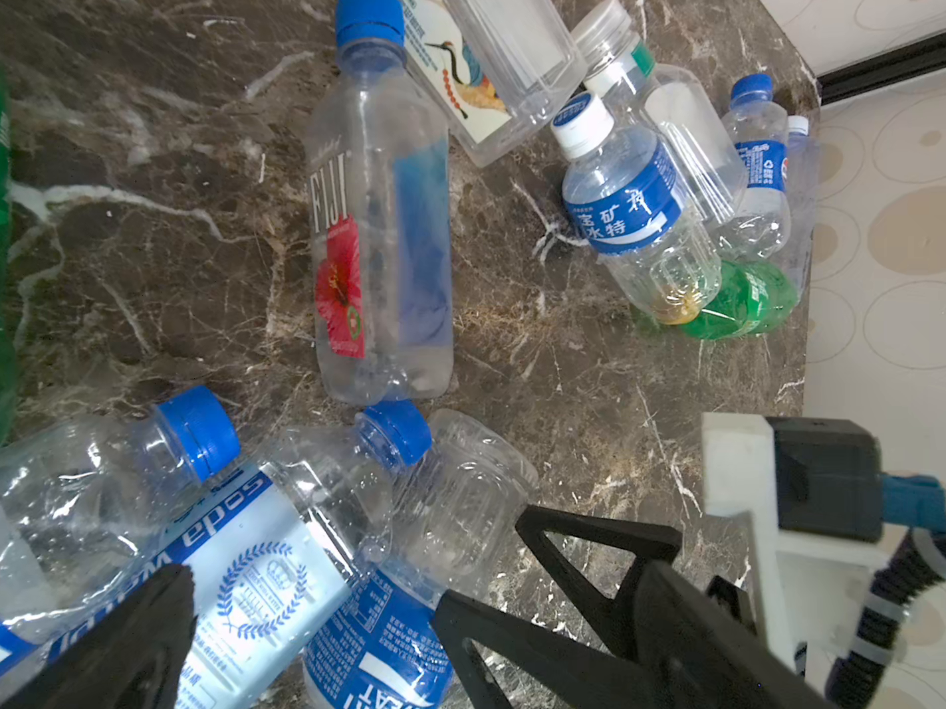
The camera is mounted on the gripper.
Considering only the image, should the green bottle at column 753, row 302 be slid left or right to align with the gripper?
Left
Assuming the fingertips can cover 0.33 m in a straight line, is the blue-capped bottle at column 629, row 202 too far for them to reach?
No
